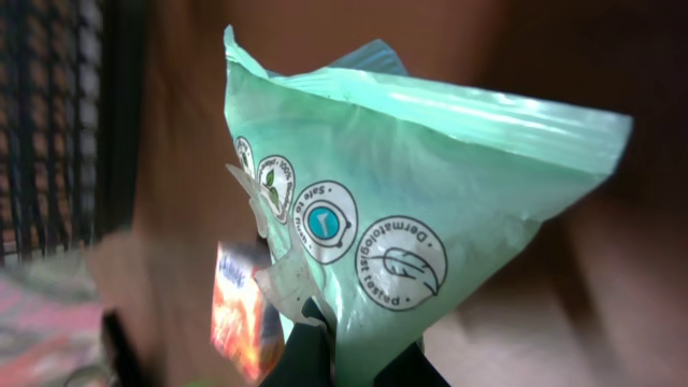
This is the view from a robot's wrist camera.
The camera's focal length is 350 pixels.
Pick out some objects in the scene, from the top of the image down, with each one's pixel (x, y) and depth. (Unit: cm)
1. black mesh basket: [71, 70]; 35.5 cm
2. orange packet: [246, 329]; 20.0 cm

